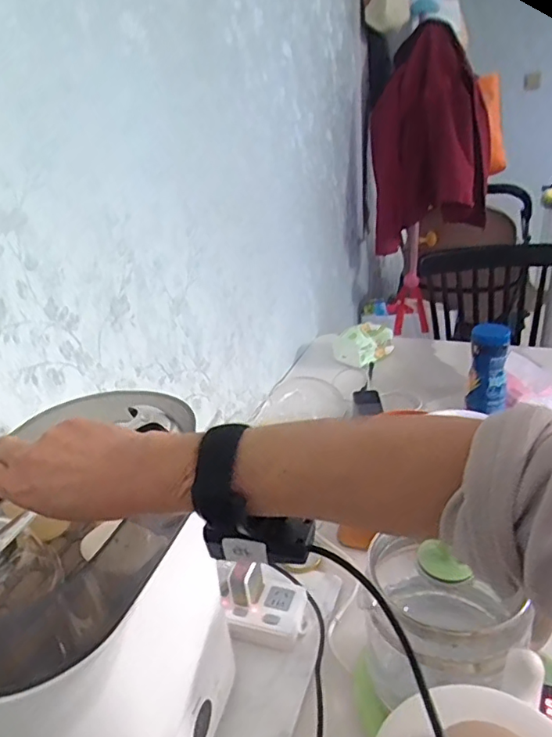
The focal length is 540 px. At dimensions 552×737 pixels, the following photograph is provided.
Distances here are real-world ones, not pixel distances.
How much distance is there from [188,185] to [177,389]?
1.068ft

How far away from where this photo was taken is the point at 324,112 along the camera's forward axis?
1402mm

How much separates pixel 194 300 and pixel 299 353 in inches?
20.74

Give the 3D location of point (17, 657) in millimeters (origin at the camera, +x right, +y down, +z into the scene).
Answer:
(-174, 195, 366)

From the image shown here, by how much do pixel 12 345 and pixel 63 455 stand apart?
28.0 centimetres

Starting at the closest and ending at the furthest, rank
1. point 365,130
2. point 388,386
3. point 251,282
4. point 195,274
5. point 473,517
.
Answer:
point 473,517
point 195,274
point 251,282
point 388,386
point 365,130

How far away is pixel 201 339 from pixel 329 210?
0.754m

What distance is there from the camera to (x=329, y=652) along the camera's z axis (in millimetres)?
629

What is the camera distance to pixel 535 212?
81.16 inches

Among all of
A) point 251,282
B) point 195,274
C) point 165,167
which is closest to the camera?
point 165,167

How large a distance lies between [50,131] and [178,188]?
265 mm

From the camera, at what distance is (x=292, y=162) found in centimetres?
123.9

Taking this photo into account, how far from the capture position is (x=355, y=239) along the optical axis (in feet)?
6.046

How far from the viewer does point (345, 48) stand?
1.530m

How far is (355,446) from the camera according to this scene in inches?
11.38

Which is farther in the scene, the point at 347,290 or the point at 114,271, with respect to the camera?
the point at 347,290

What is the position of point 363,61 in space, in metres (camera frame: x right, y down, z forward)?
(0.261, -0.920, 1.628)

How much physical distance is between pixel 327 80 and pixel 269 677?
4.431 ft

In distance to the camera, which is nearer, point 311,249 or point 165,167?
point 165,167

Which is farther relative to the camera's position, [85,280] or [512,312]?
[512,312]

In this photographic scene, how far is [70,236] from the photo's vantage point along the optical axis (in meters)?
0.634

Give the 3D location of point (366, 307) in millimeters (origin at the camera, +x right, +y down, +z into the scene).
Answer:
(314, -213, 1887)

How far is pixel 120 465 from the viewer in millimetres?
327
